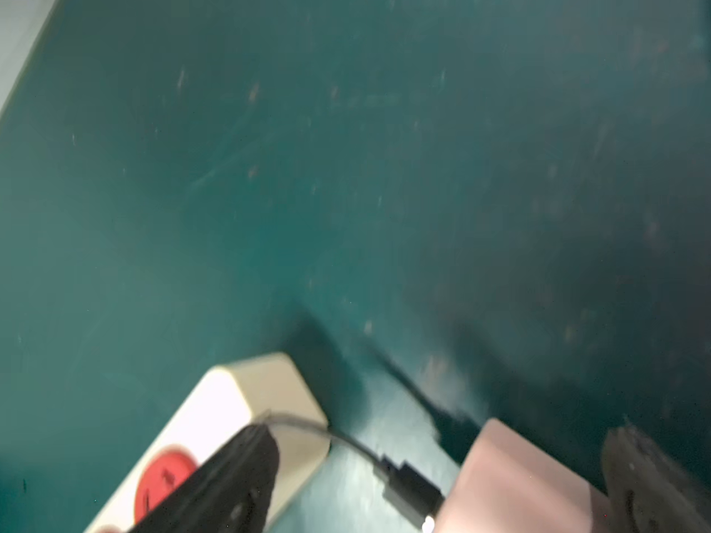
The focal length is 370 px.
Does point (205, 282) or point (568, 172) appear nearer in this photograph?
point (568, 172)

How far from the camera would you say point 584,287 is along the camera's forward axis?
11.3 cm

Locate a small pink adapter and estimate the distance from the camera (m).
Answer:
[510, 501], 0.086 m

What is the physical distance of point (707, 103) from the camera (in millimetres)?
96

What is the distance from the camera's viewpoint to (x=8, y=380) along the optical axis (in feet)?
0.999

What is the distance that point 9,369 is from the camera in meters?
0.305

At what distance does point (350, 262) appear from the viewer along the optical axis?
16.5 centimetres

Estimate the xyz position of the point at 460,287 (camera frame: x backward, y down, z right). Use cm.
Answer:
(-13.7, 0.7, 4.0)

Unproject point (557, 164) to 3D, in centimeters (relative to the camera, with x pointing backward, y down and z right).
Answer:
(-12.1, -3.4, 7.3)

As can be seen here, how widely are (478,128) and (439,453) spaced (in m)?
0.115

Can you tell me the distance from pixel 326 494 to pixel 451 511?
0.264ft

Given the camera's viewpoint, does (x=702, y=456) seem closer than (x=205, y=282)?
Yes

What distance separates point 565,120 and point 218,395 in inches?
6.04

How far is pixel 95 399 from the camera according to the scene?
0.822ft

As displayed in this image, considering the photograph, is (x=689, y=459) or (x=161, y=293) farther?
(x=161, y=293)

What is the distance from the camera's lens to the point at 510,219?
0.422 feet

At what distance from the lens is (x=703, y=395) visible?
9.3 cm

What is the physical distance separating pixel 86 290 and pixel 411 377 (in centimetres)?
22.3
